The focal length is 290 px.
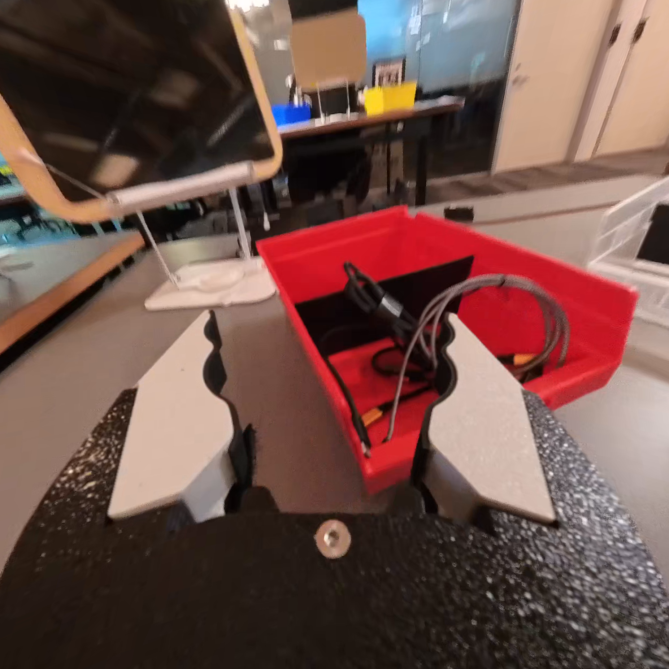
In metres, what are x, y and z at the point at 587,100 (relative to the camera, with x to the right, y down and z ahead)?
(2.837, -2.640, 3.345)

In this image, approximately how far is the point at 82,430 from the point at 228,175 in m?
0.371

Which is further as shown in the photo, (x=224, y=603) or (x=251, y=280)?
(x=251, y=280)

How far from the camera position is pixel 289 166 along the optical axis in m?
1.992

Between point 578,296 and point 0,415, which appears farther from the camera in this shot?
point 0,415

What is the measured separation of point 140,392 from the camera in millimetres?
83

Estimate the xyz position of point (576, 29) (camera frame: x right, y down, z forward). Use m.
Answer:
(2.422, -3.071, 2.993)

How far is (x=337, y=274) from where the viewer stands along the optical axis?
1.323 ft

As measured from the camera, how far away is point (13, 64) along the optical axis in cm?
30.9

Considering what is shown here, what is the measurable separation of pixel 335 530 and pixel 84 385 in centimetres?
41.9

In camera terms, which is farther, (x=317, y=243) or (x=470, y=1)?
(x=470, y=1)

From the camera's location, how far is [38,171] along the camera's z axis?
332 mm

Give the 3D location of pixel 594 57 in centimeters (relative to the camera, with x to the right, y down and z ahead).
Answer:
(272.8, -292.1, 313.7)

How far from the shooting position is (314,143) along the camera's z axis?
160.5cm

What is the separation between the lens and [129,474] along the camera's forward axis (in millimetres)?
62

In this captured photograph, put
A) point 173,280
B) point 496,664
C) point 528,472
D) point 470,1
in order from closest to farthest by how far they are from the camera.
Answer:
point 496,664 < point 528,472 < point 173,280 < point 470,1

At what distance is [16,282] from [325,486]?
667 mm

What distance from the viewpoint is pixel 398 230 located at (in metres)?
0.405

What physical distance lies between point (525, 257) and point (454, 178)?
426.2cm

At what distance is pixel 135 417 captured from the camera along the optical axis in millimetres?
75

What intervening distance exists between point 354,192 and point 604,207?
1902 mm

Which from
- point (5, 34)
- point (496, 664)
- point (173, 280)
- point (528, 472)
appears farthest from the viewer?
point (173, 280)

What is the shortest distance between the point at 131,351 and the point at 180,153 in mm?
282
